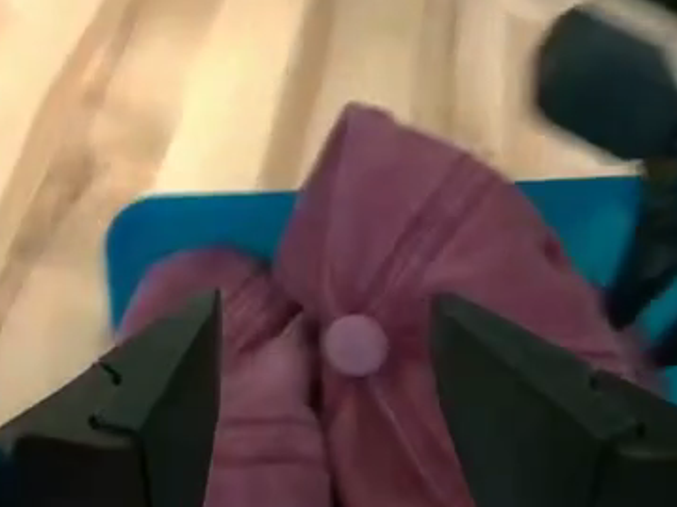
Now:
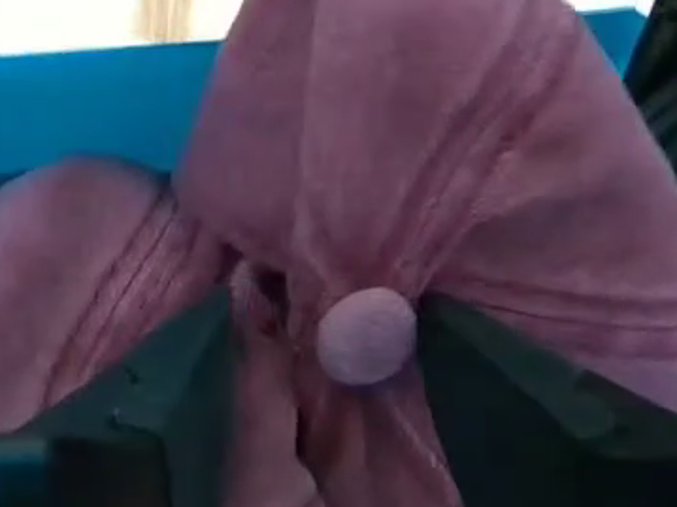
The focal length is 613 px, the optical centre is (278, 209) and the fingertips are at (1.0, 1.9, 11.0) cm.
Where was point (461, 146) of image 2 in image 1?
[414, 241]
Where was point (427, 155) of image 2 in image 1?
[393, 244]
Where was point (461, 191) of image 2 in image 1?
[415, 266]
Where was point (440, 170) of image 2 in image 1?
[401, 253]
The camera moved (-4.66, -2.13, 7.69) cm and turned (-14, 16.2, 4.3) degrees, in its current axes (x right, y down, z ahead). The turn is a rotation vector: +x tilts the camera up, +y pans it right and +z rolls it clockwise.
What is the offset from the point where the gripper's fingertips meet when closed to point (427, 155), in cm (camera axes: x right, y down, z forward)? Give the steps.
In image 1: (393, 244)
Lens distortion: small
With the camera's turn undone = (393, 244) rotated by (14, -16.2, -4.3) degrees = (215, 90)
Shift in x = 215 - 427 = -212 px
Pixels from centre = 215 - 278 = -63 px
Depth = (focal length * move right - pixels from centre * move ahead) / shift = (613 * (-4.66) - (-63) * 7.69) / (-212) = (-2856.58 - (-484.47)) / (-212) = -2372.11 / (-212) = 11.2 cm
Right of the camera = (x - centre x) * depth / focal length = (427 - 278) * 11.2 / 613 = 2.7 cm
Down from the camera = (y - centre y) * depth / focal length = (155 - 209) * 11.2 / 613 = -1.0 cm
Offset = (right, down, depth) - fingertips = (2.7, -1.0, 11.2) - (1.0, 1.9, 11.0) = (1.7, -2.9, 0.2) cm
Would closing now pinch that exact spot? no
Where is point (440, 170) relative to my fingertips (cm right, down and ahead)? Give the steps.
In image 1: (401, 253)
Lens distortion: small
With the camera's turn undone = (401, 253) rotated by (14, -16.2, -4.3) degrees = (223, 99)
Shift in x = 223 - 440 = -217 px
Pixels from centre = 223 - 278 = -55 px
Depth = (focal length * move right - pixels from centre * move ahead) / shift = (613 * (-4.66) - (-55) * 7.69) / (-217) = (-2856.58 - (-422.95)) / (-217) = -2433.63 / (-217) = 11.2 cm
Right of the camera = (x - centre x) * depth / focal length = (440 - 278) * 11.2 / 613 = 3.0 cm
Down from the camera = (y - centre y) * depth / focal length = (170 - 209) * 11.2 / 613 = -0.7 cm
Offset = (right, down, depth) - fingertips = (3.0, -0.7, 11.2) - (1.0, 1.9, 11.0) = (2.0, -2.6, 0.2) cm
Would closing now pinch that exact spot? no
